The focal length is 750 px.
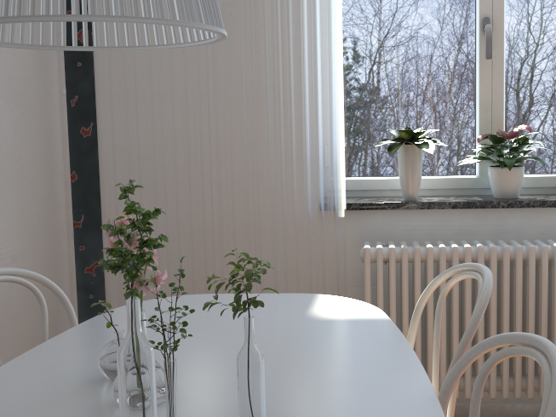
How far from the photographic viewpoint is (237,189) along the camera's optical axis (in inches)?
123

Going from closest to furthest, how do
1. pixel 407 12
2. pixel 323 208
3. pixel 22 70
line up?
pixel 22 70 < pixel 323 208 < pixel 407 12

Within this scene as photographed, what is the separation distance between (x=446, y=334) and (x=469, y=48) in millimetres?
1255

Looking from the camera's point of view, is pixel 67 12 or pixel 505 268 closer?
pixel 505 268

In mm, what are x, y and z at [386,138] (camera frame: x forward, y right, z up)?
(3174, 458, 298)

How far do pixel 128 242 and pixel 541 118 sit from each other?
8.36 ft

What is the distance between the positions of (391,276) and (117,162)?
1220 millimetres

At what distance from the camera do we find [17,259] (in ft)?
9.34

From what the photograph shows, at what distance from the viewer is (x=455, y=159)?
3353 millimetres

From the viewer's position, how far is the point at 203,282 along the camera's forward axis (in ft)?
10.6

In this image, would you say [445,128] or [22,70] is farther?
[445,128]

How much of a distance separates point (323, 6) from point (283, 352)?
1758 millimetres

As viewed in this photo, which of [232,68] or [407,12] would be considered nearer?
[232,68]

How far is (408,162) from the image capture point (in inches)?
123

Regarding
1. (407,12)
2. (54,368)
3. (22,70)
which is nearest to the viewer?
(54,368)

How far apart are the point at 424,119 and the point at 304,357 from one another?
1.96 meters

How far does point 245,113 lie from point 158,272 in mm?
1751

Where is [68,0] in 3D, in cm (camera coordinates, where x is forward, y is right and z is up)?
(320, -88, 87)

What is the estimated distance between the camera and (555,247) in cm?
288

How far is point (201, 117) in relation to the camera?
3.11m

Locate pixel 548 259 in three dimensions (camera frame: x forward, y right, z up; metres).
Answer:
(2.94, 1.07, -0.20)

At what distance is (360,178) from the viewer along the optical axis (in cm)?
338

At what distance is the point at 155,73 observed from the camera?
3.11 m
